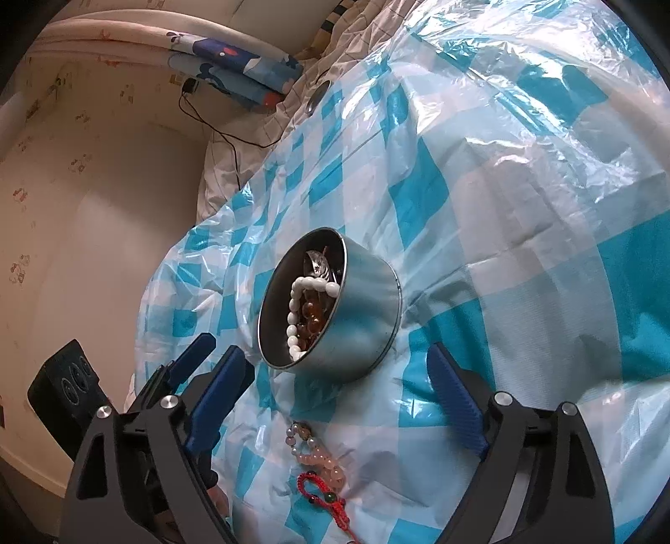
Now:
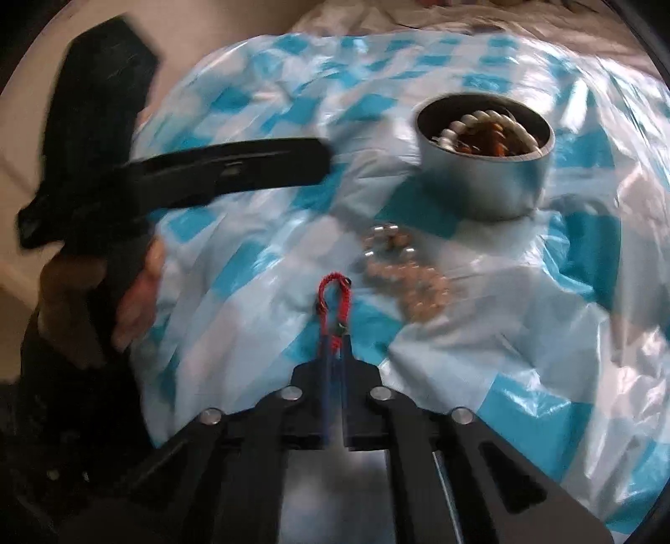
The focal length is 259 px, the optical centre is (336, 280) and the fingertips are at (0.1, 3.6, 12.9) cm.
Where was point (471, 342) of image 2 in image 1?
[372, 500]
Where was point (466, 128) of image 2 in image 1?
[296, 309]
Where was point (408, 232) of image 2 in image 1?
[306, 425]
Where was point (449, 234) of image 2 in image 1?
[330, 415]
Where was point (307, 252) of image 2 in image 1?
[276, 448]
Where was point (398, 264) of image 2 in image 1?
[311, 452]
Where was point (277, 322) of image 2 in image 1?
[276, 506]
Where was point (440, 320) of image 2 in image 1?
[346, 489]
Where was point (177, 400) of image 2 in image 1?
out of view
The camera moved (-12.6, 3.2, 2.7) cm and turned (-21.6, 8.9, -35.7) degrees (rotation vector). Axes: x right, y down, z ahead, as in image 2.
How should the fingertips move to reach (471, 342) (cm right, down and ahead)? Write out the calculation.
Same point in image 1: (372, 500)
Lens distortion: too large to triangulate
Estimated depth ~ 11.1 cm
Right of the camera ~ 6.6 cm
Down from the camera ~ 3.0 cm
From the fingertips = (right, down, depth) - fingertips = (6.6, 3.0, 11.1) - (0.1, 3.6, 12.9) = (6.5, -0.6, -1.8) cm
Between the fingers? no
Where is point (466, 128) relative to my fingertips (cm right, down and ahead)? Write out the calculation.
Same point in image 1: (296, 309)
Lens distortion: too large to triangulate
Estimated depth ~ 13.9 cm
Right of the camera ~ 9.0 cm
Down from the camera ~ -10.6 cm
From the fingertips = (right, down, depth) - fingertips = (9.0, -10.6, 13.9) - (0.1, 3.6, 12.9) = (8.9, -14.2, 1.0) cm
Between the fingers? no
